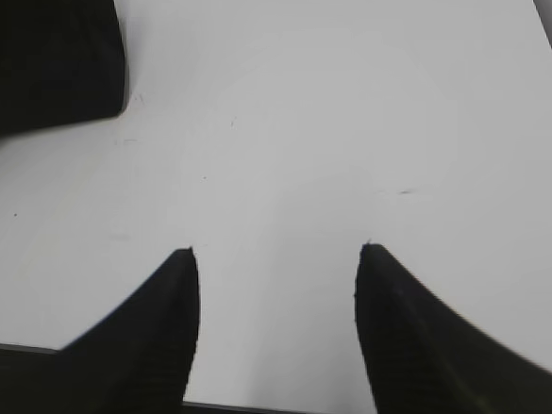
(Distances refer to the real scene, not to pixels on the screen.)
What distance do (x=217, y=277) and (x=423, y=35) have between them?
36.6 centimetres

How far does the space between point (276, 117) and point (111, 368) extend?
39.3 cm

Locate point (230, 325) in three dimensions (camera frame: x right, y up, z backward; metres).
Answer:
(-0.032, -0.085, -0.336)

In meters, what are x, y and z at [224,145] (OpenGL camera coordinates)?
(-0.048, 0.057, -0.425)

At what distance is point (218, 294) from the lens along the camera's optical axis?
1.144 ft

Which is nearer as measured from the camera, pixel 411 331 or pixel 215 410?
pixel 411 331

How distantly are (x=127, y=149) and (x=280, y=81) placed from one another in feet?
0.549

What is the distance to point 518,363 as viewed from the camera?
72 mm

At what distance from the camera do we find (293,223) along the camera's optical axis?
383 mm

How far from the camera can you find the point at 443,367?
0.231ft

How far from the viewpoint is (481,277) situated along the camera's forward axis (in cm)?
36.1

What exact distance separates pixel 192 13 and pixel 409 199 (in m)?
0.328

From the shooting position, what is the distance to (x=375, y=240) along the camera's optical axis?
0.375 metres

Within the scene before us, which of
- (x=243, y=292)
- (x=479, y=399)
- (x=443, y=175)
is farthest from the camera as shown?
(x=443, y=175)

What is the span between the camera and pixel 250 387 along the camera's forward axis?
1.034ft

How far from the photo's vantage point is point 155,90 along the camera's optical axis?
462 mm

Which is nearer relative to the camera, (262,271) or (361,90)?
(262,271)

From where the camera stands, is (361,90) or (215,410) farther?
(361,90)

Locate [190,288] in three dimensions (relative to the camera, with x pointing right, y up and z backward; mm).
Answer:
(-19, -18, -106)

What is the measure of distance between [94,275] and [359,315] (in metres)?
0.285

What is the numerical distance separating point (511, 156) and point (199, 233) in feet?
0.962

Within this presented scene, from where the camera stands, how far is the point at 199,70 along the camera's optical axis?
479 mm

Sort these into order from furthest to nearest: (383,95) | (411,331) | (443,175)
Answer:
(383,95), (443,175), (411,331)
